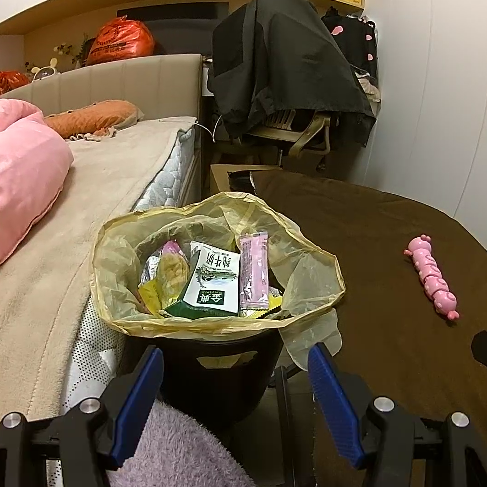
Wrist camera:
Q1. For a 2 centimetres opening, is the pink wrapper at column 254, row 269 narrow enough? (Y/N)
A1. N.

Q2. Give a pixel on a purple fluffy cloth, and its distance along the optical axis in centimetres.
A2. column 182, row 471, 20 centimetres

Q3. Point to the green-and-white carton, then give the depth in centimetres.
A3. column 212, row 283, 30 centimetres

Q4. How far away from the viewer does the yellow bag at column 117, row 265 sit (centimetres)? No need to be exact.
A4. 28

